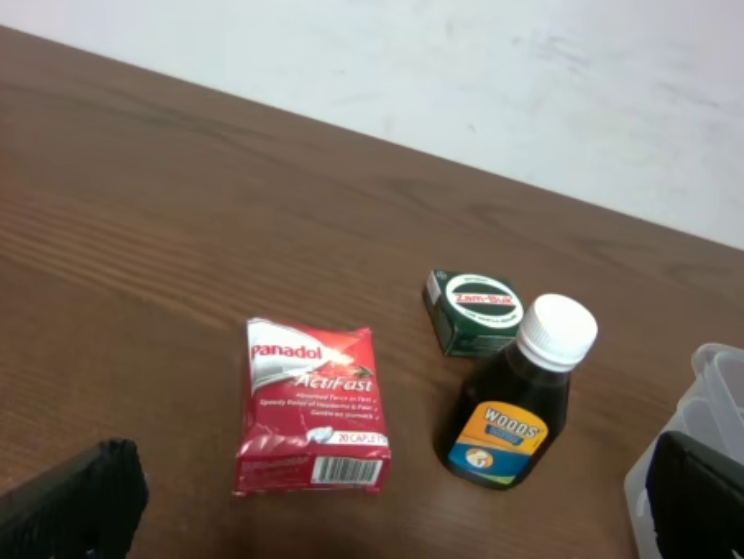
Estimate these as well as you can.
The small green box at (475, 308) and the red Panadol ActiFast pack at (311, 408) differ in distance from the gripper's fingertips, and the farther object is the small green box.
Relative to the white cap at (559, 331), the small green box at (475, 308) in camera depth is farther.
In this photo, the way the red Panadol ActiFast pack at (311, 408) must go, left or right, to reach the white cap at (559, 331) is right.
